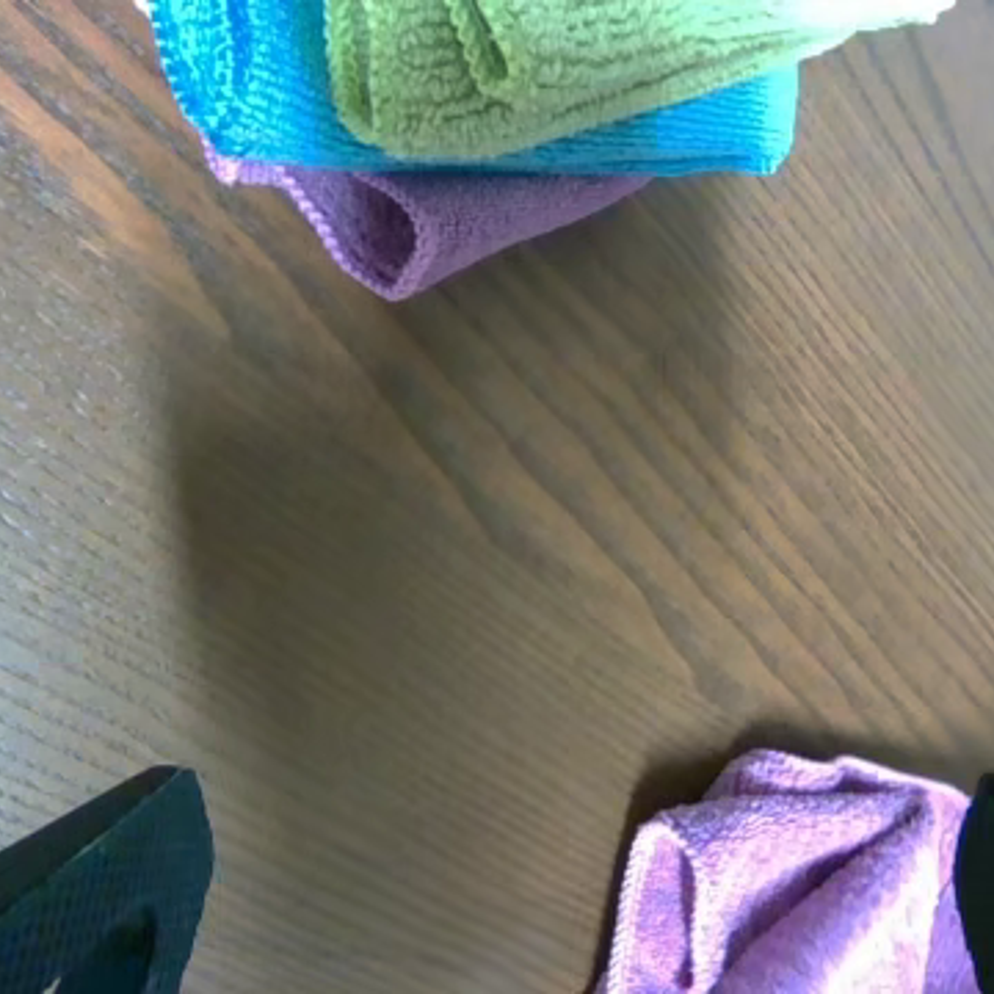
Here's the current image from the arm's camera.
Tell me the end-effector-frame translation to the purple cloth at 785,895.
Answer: Right 6.7 cm, down 16.3 cm and forward 12.6 cm
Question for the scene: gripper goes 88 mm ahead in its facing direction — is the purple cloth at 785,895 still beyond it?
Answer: Yes
